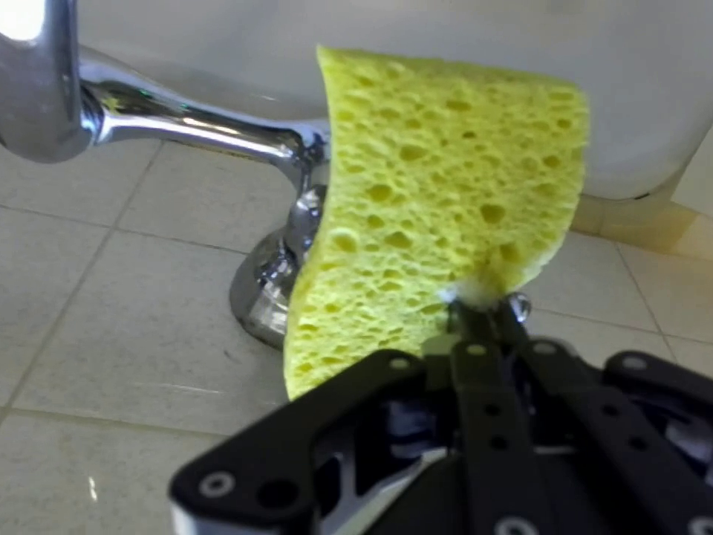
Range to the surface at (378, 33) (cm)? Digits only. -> 34.3
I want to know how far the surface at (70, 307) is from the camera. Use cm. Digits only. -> 24.6
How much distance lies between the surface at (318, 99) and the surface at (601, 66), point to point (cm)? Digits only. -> 18.5
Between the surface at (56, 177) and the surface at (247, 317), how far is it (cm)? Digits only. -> 14.2
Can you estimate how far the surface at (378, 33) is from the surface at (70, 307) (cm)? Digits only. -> 23.7
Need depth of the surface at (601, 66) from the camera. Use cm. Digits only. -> 34.7
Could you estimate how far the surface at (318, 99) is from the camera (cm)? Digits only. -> 36.8
